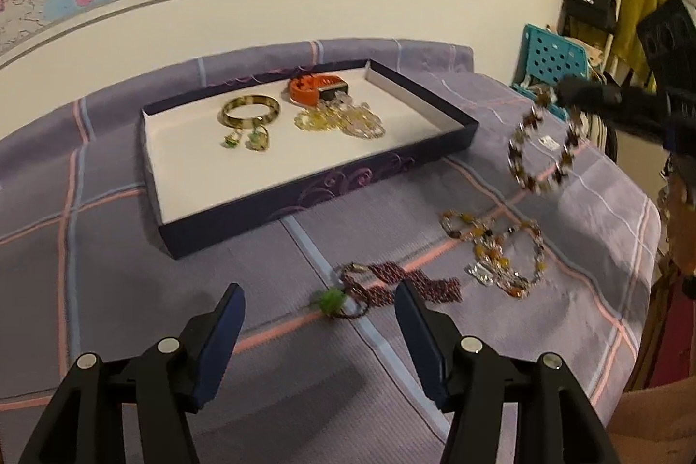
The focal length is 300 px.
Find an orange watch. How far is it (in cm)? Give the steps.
Pixel: (302, 94)
Opposite edges: (288, 90), (348, 90)
Size in pixels = 348 - 288 = 60 px
True size ≈ 6.6 cm
Distance from the camera = focal length × true size / size in pixels = 300 × 6.6 / 60 = 33.0 cm
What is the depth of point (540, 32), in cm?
57.9
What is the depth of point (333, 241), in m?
0.189
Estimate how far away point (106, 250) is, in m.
0.169
